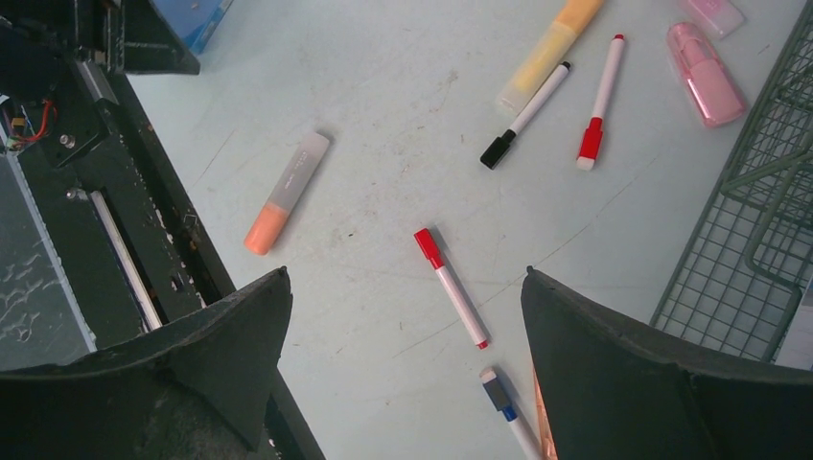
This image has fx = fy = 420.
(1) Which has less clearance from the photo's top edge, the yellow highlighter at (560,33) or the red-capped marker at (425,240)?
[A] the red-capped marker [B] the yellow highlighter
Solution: B
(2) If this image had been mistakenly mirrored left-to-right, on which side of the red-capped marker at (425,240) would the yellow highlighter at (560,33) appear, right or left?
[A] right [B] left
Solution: B
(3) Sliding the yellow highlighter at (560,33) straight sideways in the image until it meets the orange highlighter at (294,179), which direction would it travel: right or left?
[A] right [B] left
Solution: B
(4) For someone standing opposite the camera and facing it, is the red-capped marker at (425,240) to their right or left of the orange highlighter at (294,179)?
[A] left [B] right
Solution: A
